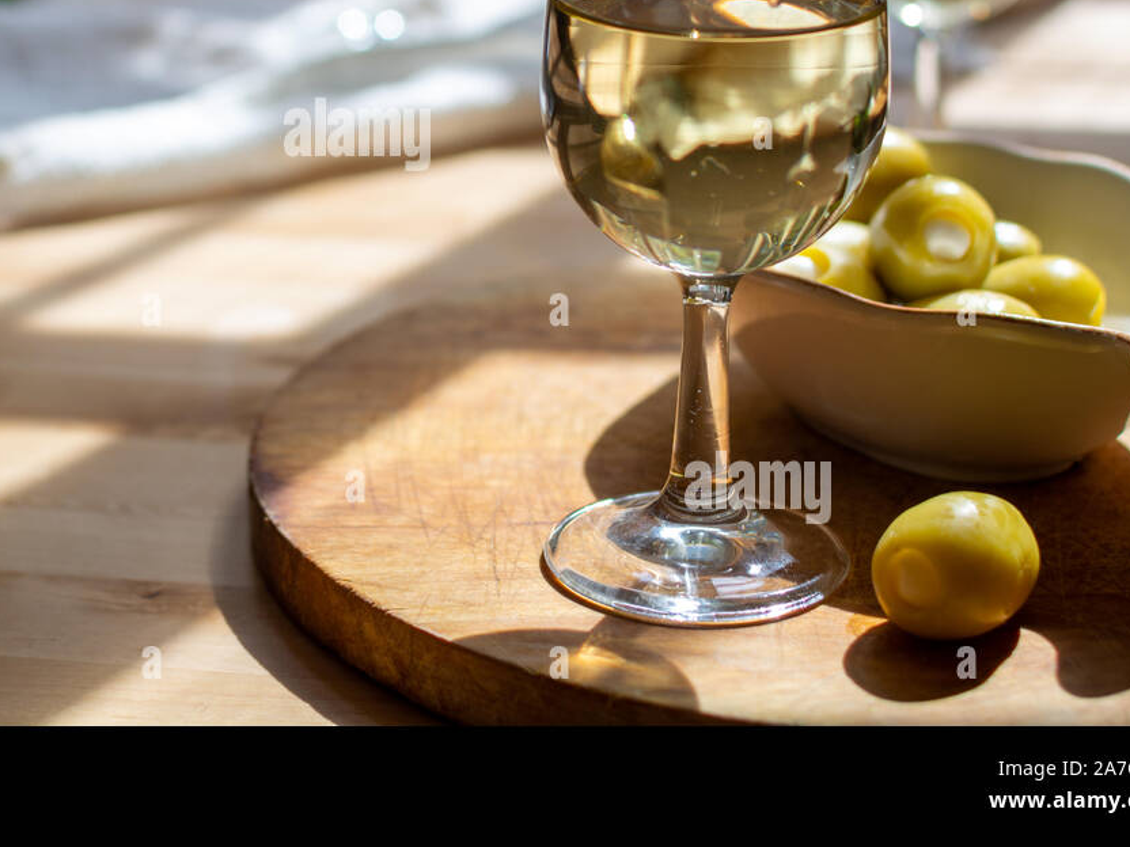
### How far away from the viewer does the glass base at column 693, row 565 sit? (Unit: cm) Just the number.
56.4

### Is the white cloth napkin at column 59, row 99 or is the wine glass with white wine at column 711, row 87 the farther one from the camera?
white cloth napkin

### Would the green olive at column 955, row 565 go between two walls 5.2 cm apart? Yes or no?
yes

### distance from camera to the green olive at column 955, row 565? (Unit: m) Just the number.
0.531

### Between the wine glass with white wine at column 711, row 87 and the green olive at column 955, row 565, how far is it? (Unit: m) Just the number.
0.097

